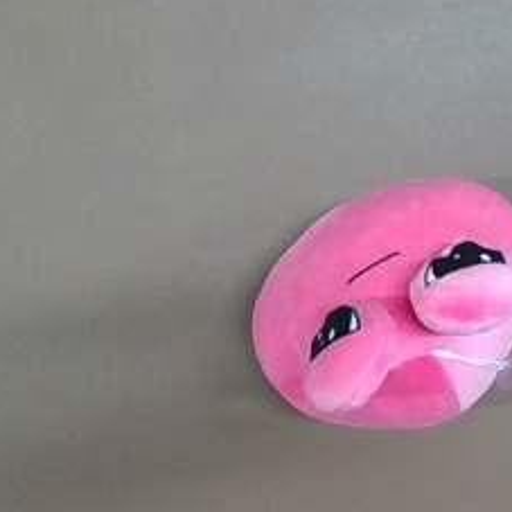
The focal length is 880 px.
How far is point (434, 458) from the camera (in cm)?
65.1
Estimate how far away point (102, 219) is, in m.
0.62
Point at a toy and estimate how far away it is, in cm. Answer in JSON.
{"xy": [389, 314], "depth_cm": 46.1}
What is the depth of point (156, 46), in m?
0.59
